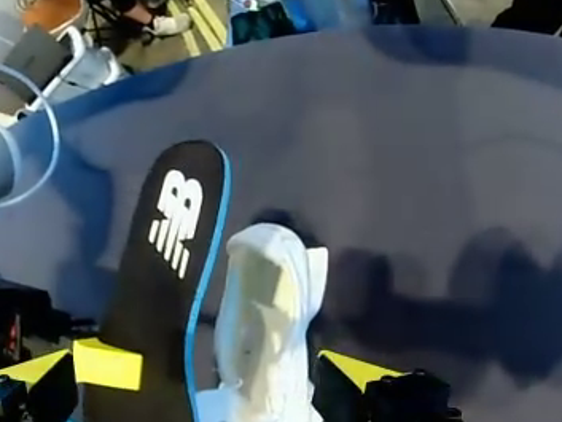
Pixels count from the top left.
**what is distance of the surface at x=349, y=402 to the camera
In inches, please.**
3.2 inches.

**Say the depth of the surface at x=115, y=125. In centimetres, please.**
52.3 centimetres.

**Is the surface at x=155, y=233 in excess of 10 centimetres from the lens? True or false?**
True.

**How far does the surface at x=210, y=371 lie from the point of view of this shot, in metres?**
0.380 metres.

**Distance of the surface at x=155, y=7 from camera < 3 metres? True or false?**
True.

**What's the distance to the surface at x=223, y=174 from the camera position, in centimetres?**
17.6 centimetres.

